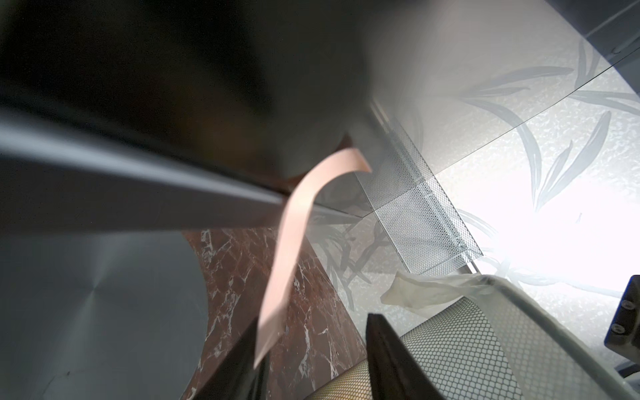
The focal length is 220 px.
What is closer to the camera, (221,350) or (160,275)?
(160,275)

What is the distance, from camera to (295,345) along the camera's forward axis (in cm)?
35.7

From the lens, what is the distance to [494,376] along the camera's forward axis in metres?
0.155

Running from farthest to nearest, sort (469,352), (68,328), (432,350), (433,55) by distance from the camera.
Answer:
(432,350)
(469,352)
(68,328)
(433,55)

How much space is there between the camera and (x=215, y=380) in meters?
0.061

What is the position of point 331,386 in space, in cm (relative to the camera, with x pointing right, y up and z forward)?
(1.4, -19.4, 24.8)

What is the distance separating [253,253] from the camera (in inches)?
15.22

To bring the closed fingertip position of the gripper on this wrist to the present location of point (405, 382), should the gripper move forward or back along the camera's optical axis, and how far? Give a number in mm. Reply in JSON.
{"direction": "back", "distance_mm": 36}

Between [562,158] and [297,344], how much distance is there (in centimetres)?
82.5

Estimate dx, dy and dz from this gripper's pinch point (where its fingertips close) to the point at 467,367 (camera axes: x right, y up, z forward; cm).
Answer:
(11.3, -7.0, 7.5)

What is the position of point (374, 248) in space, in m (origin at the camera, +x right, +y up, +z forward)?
(0.179, -0.150, 0.722)

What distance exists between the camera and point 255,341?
0.076m

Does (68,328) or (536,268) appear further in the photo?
(536,268)

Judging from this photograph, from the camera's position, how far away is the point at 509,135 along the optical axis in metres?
0.650

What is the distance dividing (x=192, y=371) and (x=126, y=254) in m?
0.108

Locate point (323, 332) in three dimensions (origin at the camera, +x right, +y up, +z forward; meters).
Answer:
(0.009, -0.256, 0.460)

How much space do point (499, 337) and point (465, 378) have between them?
0.038 meters

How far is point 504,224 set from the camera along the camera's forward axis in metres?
0.646

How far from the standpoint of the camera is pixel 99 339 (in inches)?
5.83

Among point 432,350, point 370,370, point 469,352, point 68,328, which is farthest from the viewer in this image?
point 432,350

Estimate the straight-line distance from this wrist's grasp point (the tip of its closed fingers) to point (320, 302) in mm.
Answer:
464

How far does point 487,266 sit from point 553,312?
0.633ft

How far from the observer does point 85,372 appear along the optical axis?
0.135 metres

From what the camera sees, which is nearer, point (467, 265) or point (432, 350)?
point (432, 350)

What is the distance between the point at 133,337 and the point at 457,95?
0.240 metres

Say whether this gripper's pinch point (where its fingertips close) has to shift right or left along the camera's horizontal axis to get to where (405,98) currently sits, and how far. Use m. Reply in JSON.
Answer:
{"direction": "right", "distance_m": 0.030}

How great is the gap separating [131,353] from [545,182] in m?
0.913
